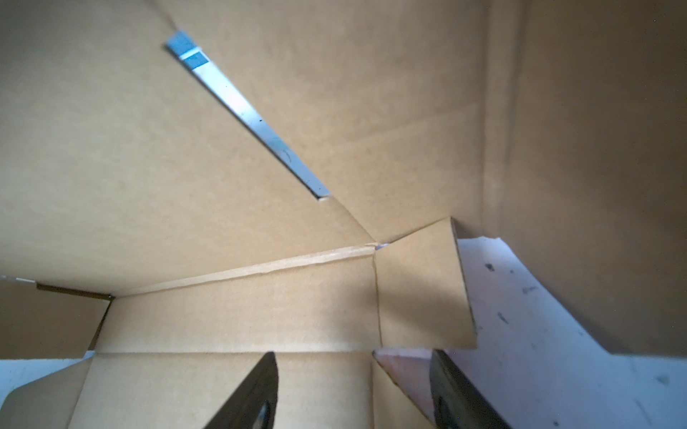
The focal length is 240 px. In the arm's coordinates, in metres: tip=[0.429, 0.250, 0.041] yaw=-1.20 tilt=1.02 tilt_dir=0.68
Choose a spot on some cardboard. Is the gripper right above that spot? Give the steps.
Cardboard: pixel (425, 316)
Where the gripper would land: (371, 359)
Offset right in the image ~ 0.029 m
Offset up in the image ~ 0.016 m
Image right, in the arm's axes = (cos(yaw), sin(yaw)) = (cos(-1.20), sin(-1.20)) = (0.362, -0.932)
Image up, in the arm's axes = (-sin(yaw), cos(yaw)) = (0.932, 0.362)
Move = offset right * image right + offset up * image up = 0.029 * (0.362, -0.932) + 0.016 * (0.932, 0.362) = (0.025, -0.021) m
New position = tip + move = (0.429, 0.250) + (0.025, -0.021) = (0.454, 0.229) m
Distance to move = sqrt(0.025**2 + (-0.021)**2) = 0.033 m
Lined up (within 0.02 m)? 0.033 >= 0.02, so no
